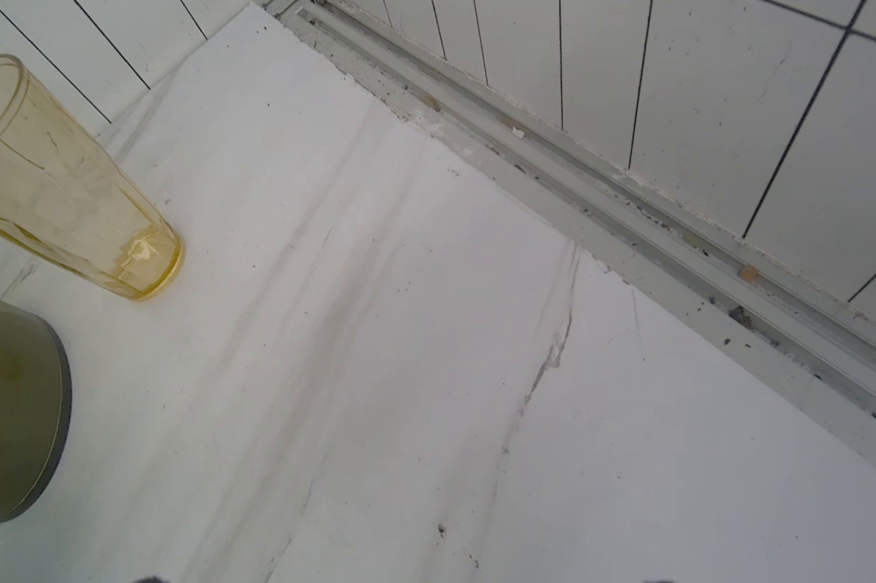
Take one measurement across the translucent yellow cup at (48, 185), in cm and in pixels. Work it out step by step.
Physical span: about 7.1 cm
Endpoints: (18, 243), (80, 126)
Span in pixels = sqrt((80 - 18)^2 + (243 - 126)^2) = 132 px
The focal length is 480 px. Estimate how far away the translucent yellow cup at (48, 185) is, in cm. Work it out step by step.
Distance = focal length * physical span / span in pixels = 480 * 7.1 / 132 = 25.8 cm
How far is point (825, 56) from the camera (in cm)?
19.1
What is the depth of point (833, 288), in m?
0.255
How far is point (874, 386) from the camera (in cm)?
22.7
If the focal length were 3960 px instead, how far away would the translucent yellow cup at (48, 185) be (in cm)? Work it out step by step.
Distance = focal length * physical span / span in pixels = 3960 * 7.1 / 132 = 213.0 cm
